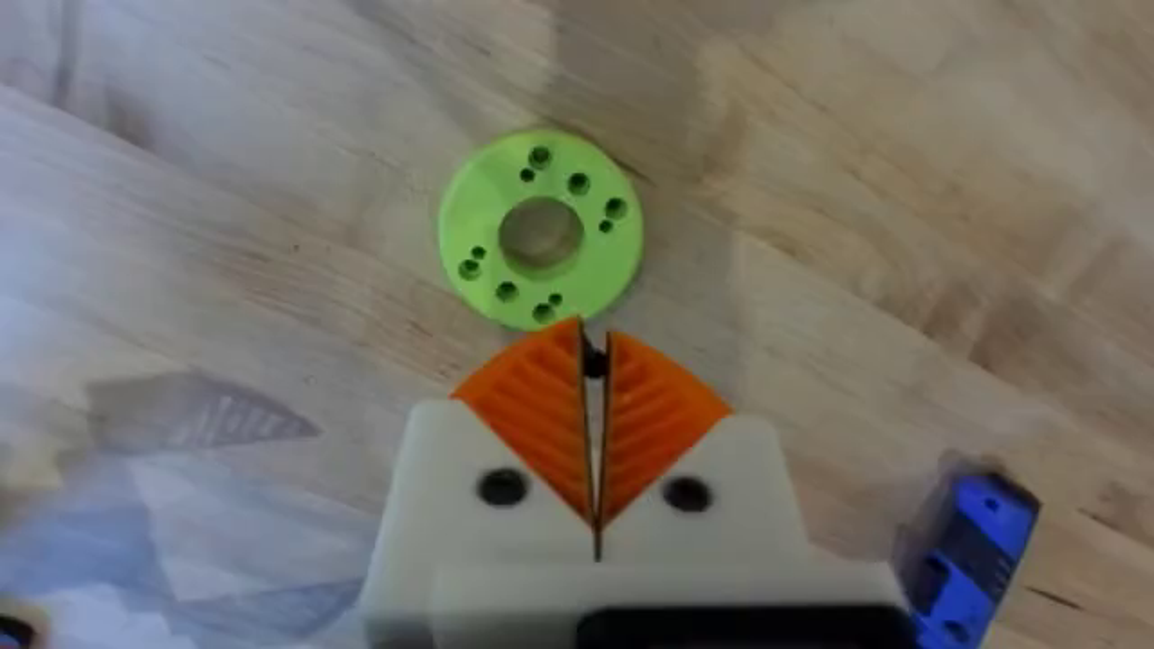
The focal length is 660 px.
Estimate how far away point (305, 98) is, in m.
0.270
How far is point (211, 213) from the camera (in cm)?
28.6
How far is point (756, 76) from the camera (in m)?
0.282
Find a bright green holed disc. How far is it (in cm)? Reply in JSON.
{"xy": [538, 168], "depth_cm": 27.1}
